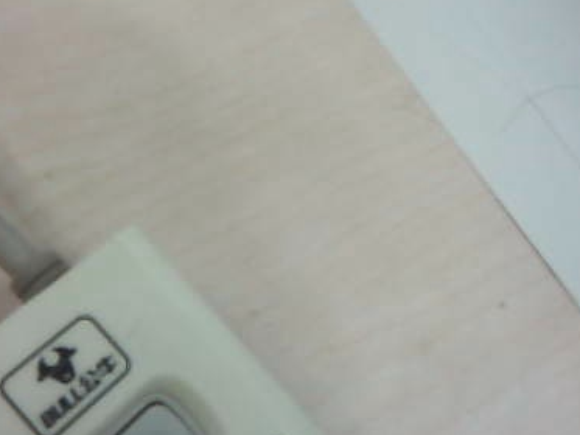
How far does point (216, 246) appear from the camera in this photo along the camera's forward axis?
0.167 meters

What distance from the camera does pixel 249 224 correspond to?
17.2 cm

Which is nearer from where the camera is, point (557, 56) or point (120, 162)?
point (120, 162)

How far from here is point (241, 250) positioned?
16.8 centimetres

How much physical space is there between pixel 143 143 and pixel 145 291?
57mm

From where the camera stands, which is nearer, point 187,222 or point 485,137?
point 187,222

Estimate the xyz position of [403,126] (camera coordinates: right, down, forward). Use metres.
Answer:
(0.032, -0.025, 0.198)

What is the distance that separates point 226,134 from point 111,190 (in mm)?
33

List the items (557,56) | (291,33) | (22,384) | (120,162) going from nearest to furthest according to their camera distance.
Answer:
(22,384), (120,162), (291,33), (557,56)

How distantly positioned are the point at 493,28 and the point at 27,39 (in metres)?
0.139

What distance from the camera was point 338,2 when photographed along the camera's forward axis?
0.206 meters

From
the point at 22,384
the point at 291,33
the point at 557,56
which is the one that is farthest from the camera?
the point at 557,56

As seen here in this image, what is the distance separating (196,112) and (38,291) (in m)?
0.068

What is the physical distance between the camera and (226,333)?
0.128 metres

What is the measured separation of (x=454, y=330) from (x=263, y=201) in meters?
0.058

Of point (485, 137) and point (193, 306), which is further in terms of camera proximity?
point (485, 137)

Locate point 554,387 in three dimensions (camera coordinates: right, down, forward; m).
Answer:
(0.068, 0.044, 0.184)

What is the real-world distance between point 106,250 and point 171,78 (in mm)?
70

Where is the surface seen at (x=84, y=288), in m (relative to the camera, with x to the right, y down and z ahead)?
(-0.035, 0.012, 0.119)

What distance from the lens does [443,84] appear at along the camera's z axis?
8.19 inches

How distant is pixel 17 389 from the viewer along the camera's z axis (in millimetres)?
109

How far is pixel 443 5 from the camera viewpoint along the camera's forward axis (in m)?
0.219

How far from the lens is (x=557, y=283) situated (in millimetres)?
196
